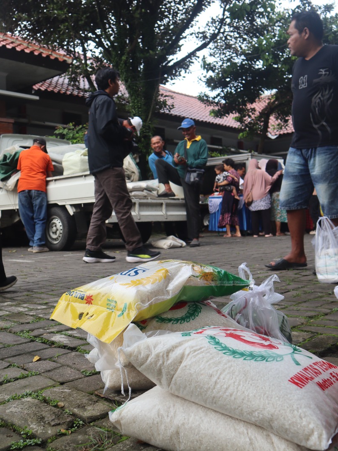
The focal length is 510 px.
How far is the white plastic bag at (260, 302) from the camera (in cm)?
207.4
